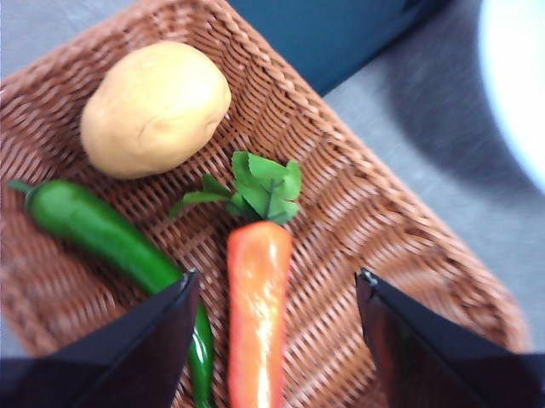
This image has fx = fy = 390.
**To tow the carrot at (267,186) over to the potato at (162,101), which way should the robot drag it, right or left?**
left

**Suppose a toy car drives from the potato at (162,101) straight to the photo's left side. Does it have to cross the middle of the photo?**
no

**Assuming x increases rightward, does the wicker basket at (360,218) have a larger x-coordinate than the image's centre pixel?**
yes

